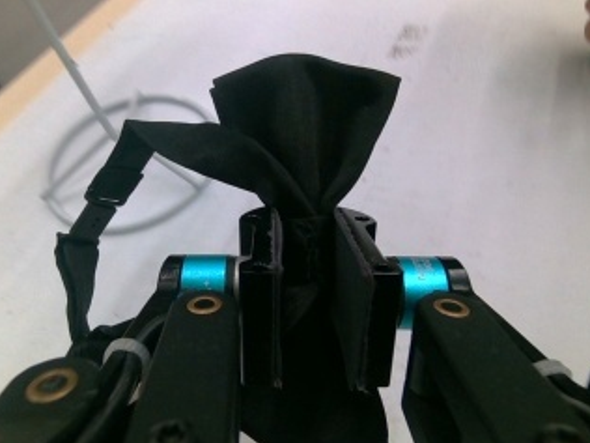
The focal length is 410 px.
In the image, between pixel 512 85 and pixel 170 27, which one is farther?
pixel 170 27

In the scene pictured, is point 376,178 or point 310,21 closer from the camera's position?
point 376,178

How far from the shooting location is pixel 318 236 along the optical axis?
0.288 feet

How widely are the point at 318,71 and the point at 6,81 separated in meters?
1.833

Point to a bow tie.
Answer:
(299, 129)

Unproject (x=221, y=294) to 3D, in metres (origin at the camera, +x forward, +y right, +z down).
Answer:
(0.073, -0.013, 0.013)

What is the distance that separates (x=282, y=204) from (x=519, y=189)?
0.768ft

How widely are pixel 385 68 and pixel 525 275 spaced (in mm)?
198

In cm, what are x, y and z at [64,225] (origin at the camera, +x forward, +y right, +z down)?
(27.2, -16.2, 0.3)

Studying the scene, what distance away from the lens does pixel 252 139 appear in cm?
8.8

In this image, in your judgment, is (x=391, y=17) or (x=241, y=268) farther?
(x=391, y=17)

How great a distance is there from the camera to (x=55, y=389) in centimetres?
5.3

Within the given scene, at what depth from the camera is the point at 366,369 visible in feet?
0.268

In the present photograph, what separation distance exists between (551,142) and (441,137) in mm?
72

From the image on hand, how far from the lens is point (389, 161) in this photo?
0.942 feet

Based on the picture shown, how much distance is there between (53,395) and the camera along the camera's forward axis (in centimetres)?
5.2

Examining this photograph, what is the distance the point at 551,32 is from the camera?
356 mm

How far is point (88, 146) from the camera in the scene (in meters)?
0.313
